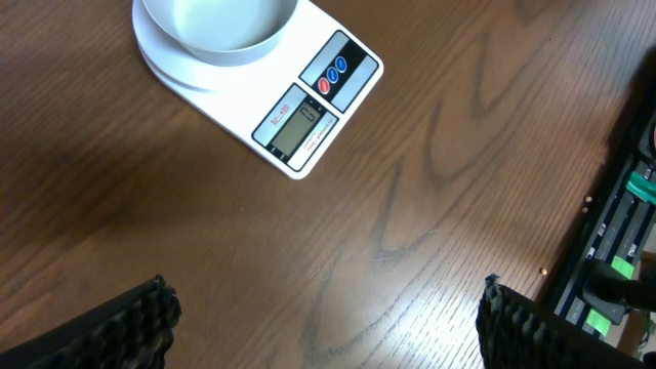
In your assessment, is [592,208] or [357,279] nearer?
[357,279]

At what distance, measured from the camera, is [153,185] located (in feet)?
0.99

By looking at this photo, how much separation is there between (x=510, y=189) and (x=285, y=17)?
0.28 meters

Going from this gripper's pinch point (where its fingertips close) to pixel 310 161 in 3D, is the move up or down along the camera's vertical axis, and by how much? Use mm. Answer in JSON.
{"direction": "up", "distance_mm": 55}

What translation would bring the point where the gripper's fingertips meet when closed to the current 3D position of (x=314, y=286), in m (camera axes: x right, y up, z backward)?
(-0.015, -0.061, -0.214)

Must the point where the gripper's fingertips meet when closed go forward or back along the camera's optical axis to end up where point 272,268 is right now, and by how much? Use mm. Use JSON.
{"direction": "forward", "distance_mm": 210}

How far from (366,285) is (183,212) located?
18.2 centimetres

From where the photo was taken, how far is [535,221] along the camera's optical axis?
35.5 centimetres

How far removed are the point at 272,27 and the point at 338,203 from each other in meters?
0.17

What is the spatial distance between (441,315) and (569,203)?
0.634ft

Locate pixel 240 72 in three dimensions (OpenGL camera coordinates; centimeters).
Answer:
(-7.9, 9.8, -28.9)

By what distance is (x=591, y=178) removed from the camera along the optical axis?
1.227 ft

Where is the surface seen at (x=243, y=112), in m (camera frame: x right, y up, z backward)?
(-0.079, 0.065, -0.300)

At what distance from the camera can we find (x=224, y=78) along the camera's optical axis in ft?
0.94

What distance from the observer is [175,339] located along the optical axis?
28.4cm

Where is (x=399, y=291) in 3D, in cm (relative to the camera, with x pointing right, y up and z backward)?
(6.6, -10.3, -32.1)

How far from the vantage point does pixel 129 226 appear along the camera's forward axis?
0.958 ft

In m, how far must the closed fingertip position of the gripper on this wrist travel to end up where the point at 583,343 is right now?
0.06

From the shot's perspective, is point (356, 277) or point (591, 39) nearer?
point (356, 277)

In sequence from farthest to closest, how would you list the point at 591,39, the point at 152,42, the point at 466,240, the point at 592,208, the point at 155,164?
1. the point at 591,39
2. the point at 592,208
3. the point at 466,240
4. the point at 155,164
5. the point at 152,42

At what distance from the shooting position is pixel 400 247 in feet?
1.07

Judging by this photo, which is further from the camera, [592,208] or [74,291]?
[592,208]

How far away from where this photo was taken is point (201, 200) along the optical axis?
30.5 centimetres

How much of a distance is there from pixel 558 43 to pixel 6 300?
0.61 m

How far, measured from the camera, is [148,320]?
0.283 ft

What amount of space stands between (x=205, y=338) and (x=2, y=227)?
7.63 inches

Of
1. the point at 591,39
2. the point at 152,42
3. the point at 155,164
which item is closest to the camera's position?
the point at 152,42
